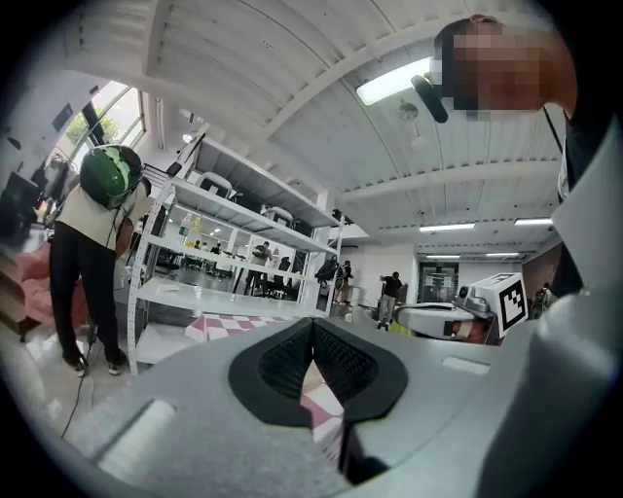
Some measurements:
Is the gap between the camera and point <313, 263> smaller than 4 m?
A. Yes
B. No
A
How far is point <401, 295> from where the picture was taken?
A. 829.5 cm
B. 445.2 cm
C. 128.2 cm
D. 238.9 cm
B
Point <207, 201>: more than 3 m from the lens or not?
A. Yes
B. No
B
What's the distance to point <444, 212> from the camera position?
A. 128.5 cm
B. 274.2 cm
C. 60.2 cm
B
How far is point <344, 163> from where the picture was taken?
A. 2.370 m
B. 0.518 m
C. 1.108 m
A
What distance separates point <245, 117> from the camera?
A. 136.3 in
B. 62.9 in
B
